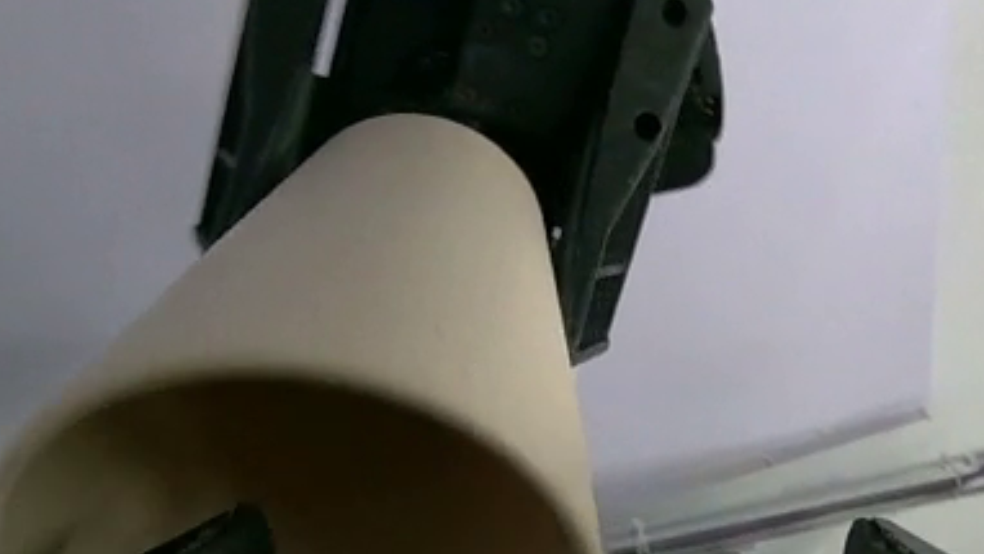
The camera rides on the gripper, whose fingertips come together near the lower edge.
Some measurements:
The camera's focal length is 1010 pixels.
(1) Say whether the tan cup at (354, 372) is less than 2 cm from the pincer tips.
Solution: no
